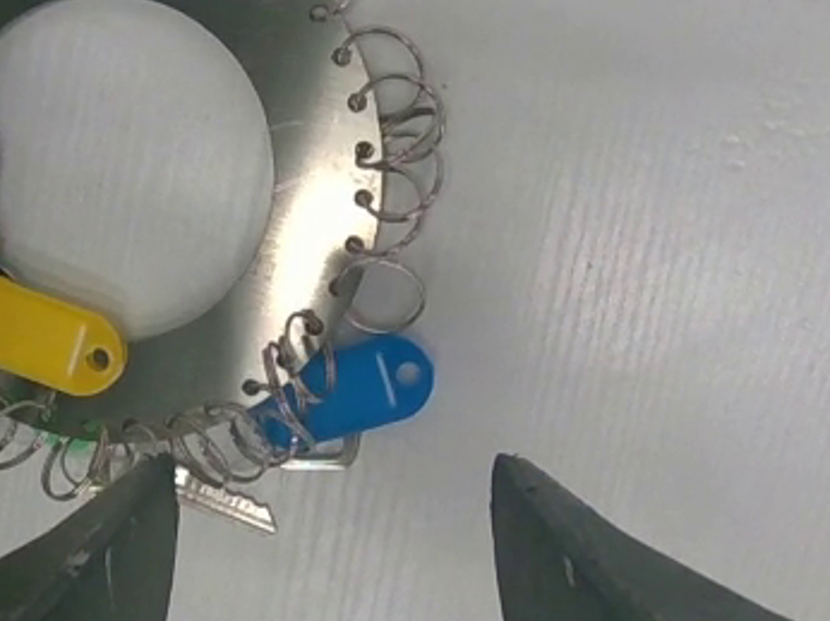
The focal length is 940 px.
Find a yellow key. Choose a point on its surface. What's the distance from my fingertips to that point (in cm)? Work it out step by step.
Where the fingertips would meet: at (330, 475), depth ≈ 14.9 cm
Yellow key: at (20, 332), depth ≈ 24.6 cm
Ahead = object depth - fingertip depth = 24.6 - 14.9 = 9.7 cm
Right of the fingertips ≈ -8.2 cm
Down from the fingertips ≈ -2.6 cm
Total distance = sqrt(ahead^2 + right^2 + down^2) = sqrt(9.7^2 + (-8.2)^2 + (-2.6)^2) = 13.0 cm
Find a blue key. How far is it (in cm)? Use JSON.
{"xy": [382, 389], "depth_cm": 25.0}
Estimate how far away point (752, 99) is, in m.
0.241
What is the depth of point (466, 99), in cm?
24.5
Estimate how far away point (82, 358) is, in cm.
24.9
